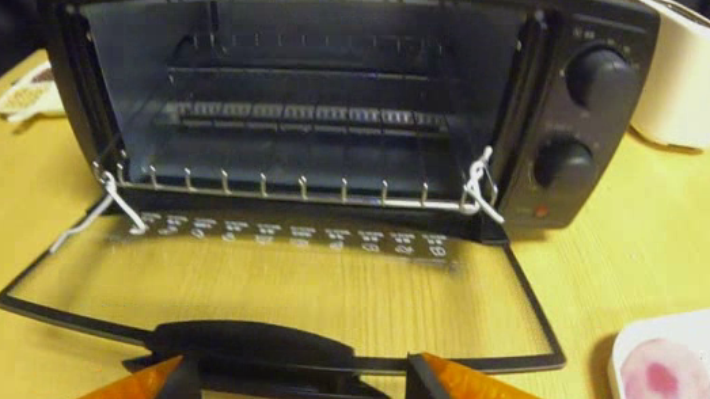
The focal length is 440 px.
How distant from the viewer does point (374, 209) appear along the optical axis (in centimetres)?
26.8

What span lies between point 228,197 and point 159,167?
6.1cm

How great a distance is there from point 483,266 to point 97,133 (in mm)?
268

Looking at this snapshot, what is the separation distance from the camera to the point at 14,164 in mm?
335

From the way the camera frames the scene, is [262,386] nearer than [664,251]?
Yes

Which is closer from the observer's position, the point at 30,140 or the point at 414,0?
the point at 414,0

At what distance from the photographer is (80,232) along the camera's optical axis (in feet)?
0.905

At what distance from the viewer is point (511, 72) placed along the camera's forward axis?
0.222m

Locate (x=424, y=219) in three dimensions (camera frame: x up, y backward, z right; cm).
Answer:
(-1.4, -27.1, 4.3)

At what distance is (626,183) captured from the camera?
36.5 cm

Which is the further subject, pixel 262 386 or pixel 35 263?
pixel 35 263

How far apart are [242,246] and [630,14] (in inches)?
11.03

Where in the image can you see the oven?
[352,84]

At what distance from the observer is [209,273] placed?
262mm

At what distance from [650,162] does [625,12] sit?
0.287 meters

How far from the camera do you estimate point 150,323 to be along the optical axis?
0.228 m

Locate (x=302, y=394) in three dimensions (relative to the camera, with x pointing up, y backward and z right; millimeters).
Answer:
(-101, -182, -22)

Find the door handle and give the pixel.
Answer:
(257, 349)

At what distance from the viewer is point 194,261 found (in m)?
0.268
